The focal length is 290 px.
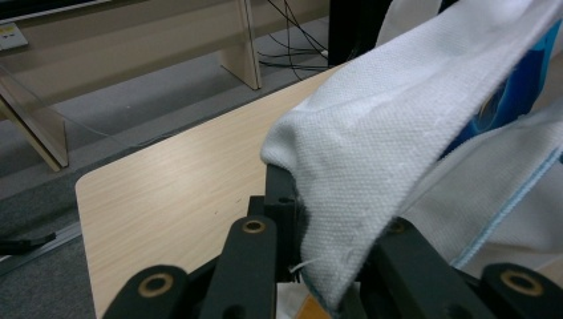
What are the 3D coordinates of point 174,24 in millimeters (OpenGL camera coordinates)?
(-513, 648, -1375)

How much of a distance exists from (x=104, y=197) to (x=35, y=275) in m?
0.991

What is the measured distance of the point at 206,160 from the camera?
452 millimetres

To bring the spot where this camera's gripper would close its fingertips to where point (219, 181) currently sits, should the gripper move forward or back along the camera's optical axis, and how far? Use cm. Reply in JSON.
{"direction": "forward", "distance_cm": 30.2}

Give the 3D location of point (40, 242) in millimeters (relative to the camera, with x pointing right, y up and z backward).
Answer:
(-944, -324, -1120)

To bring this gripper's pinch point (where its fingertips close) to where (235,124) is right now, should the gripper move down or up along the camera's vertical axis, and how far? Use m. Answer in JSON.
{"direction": "up", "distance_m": 0.071}

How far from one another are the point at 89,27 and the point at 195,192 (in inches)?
47.47

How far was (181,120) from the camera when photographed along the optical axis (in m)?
1.673

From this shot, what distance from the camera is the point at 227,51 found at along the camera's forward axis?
1.930 meters

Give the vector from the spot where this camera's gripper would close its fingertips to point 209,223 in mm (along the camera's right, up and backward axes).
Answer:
(-100, -73, -248)

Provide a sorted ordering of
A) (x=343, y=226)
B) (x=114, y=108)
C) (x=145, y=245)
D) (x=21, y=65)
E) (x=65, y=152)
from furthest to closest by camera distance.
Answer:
(x=114, y=108) → (x=65, y=152) → (x=21, y=65) → (x=145, y=245) → (x=343, y=226)

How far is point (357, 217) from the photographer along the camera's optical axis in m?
0.073

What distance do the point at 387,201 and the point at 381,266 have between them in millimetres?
15

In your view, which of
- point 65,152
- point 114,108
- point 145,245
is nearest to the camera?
point 145,245

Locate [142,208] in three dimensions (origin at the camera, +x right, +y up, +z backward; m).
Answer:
(-0.187, -0.065, -0.388)

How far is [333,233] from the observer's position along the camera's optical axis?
0.251 ft

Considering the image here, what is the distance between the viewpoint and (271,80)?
192.8 cm

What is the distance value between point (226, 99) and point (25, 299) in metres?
1.311

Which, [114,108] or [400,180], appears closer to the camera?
[400,180]

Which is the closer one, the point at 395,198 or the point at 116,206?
the point at 395,198

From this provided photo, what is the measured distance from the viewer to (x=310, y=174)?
0.289ft

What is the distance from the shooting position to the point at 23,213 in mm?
1232

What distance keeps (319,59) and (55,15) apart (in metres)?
1.516

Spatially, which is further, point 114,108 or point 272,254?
point 114,108

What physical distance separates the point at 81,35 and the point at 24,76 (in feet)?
0.924

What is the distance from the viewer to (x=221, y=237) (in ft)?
1.135

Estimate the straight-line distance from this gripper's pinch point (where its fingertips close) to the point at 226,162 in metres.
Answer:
0.343
